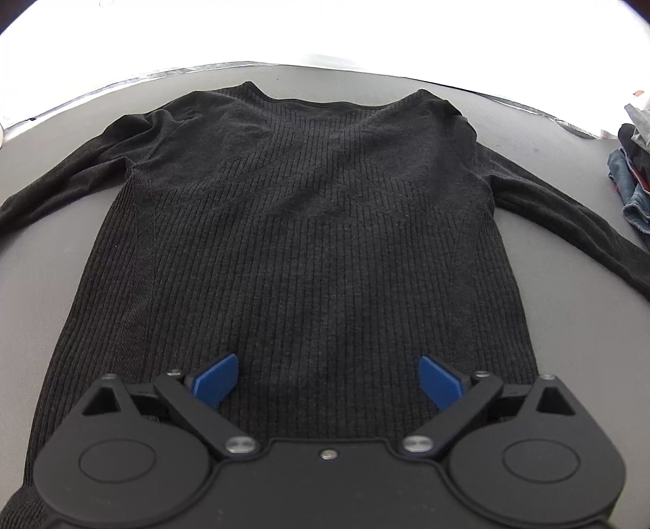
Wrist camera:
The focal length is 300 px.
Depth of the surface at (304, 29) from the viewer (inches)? 13.5 in.
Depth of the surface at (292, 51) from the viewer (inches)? 14.8 in.
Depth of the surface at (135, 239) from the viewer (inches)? 6.9 in.
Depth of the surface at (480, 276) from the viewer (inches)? 7.6 in.
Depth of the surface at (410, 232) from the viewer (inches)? 7.9 in.
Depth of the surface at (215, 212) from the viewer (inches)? 7.4 in.
